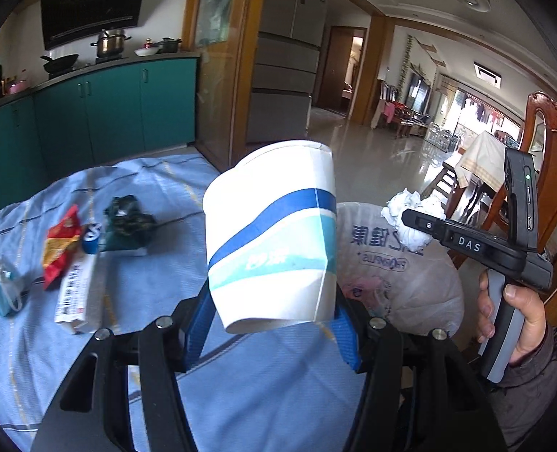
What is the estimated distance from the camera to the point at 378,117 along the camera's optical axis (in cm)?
343.8

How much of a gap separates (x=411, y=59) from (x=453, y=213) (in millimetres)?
4583

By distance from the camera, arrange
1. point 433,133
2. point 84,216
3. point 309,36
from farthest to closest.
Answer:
point 433,133 → point 309,36 → point 84,216

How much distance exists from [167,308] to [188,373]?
64 mm

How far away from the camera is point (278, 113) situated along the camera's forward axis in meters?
1.762

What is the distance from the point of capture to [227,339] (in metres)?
0.161

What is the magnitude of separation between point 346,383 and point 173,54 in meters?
1.805

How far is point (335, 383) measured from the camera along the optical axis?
143 mm

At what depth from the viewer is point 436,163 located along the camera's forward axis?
3010 mm

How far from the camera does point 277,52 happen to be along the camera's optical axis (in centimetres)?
136.2

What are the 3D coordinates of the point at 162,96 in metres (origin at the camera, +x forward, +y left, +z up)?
(1.238, 0.826, 0.936)

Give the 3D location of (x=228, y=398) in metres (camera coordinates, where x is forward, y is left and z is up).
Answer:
(0.123, 0.035, -0.126)

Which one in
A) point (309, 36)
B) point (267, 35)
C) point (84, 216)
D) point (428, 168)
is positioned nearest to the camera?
point (84, 216)

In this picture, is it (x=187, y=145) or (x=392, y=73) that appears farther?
(x=392, y=73)

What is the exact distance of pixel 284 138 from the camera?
6.541 ft

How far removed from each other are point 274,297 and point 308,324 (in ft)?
0.410

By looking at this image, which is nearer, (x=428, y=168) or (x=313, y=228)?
(x=313, y=228)

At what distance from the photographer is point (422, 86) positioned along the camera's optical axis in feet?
12.652

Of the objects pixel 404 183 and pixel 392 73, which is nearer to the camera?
pixel 404 183

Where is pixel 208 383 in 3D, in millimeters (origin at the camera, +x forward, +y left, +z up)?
(129, 51, -118)

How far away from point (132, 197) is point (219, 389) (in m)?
0.210

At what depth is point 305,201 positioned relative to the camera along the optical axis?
95mm

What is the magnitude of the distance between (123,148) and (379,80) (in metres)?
4.155
